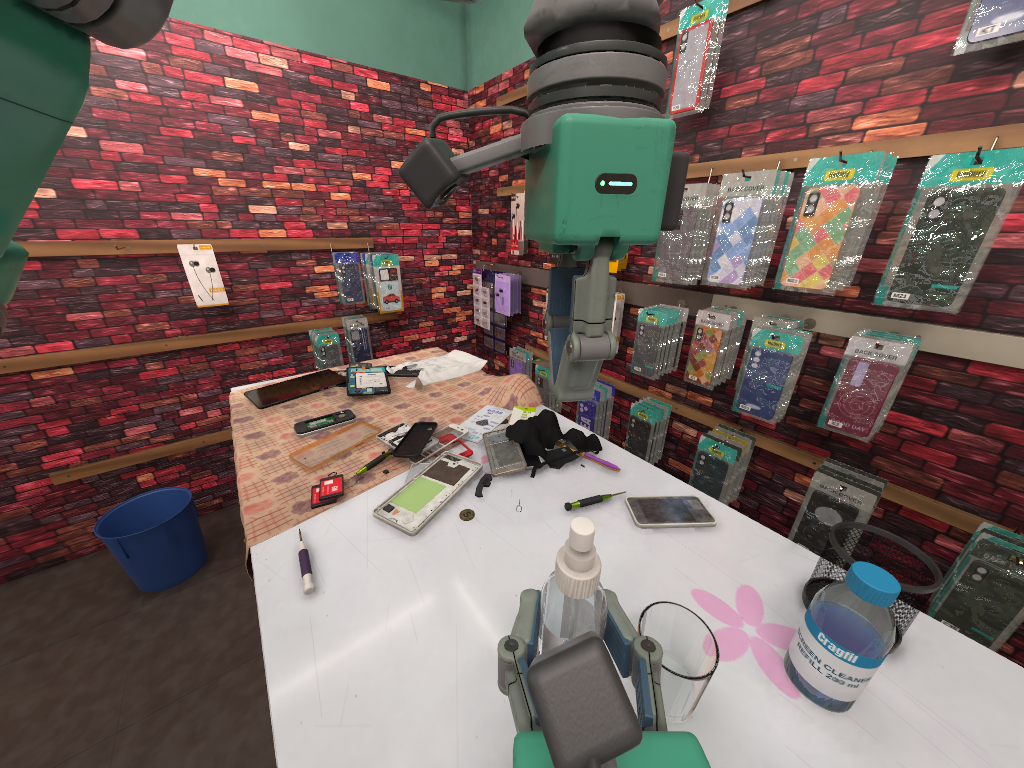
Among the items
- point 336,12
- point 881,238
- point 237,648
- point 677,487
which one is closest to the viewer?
point 677,487

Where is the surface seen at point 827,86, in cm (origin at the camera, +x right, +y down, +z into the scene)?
(65.1, -61.4, 75.0)

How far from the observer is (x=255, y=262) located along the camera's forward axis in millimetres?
1399

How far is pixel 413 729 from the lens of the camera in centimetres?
31.0

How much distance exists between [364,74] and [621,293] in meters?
1.32

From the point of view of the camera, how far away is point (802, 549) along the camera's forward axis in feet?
1.60

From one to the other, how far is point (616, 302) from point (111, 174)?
1.62 metres

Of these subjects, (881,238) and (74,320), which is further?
(74,320)

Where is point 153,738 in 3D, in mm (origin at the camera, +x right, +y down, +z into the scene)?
(-875, 866, 888)

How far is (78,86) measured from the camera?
0.26 metres

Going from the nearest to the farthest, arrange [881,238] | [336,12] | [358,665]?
[358,665]
[881,238]
[336,12]

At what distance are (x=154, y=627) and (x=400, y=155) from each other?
75.40 inches

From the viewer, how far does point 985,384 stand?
67.8 cm

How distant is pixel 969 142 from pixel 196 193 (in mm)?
1975

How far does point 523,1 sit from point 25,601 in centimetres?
266.9

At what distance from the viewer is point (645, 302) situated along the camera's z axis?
1.18 m

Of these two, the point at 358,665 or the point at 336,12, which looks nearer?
the point at 358,665

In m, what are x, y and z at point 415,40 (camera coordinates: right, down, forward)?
(-0.393, -1.399, 1.480)

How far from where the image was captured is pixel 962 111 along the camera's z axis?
62.8cm

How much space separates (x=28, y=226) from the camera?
3.466 ft

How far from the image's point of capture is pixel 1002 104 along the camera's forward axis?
0.60 metres

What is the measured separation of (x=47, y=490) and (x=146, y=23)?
1.80 metres
